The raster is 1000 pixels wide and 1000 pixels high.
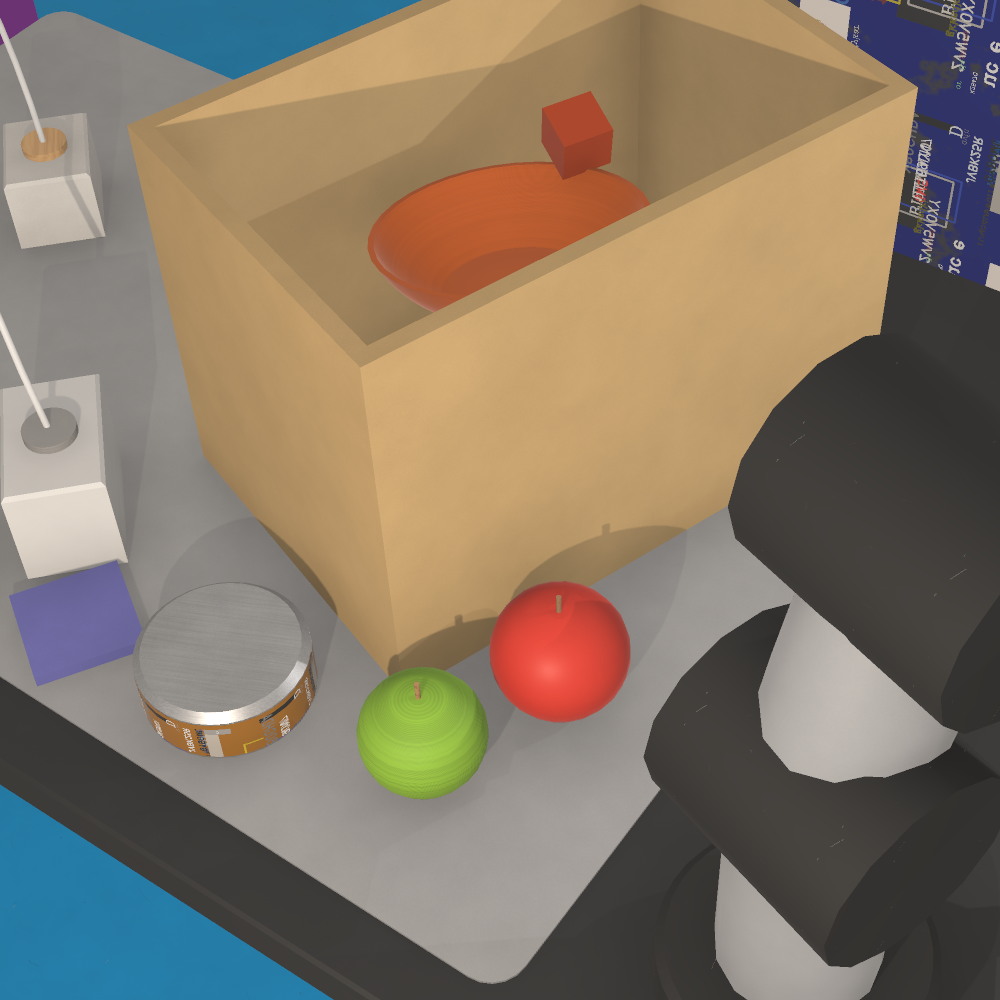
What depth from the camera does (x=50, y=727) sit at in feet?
2.93

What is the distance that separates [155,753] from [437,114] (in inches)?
13.75

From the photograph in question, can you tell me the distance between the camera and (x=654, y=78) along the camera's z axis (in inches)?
39.52

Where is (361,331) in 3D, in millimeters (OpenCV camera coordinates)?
(-76, -92, 1009)

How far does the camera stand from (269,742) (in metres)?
0.87

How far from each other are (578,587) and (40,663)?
26.9 centimetres

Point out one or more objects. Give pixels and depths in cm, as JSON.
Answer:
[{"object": "bowl", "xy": [491, 226], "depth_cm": 95.2}, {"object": "block", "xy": [576, 135], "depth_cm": 91.7}]

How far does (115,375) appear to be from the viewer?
3.454 feet

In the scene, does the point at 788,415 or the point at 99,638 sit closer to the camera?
the point at 788,415

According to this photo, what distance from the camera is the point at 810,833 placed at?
2.051 ft

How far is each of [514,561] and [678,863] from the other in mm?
161

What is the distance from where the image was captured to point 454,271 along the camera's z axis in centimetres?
93.5

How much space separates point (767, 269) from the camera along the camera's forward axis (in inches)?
33.76

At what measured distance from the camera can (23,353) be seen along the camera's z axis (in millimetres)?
1068

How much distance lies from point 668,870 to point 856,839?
22.3 centimetres

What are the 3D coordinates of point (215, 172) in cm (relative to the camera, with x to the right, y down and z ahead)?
(-13.5, -15.6, 88.0)

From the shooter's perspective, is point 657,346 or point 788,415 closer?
point 788,415

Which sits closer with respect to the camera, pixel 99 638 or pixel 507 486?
pixel 507 486
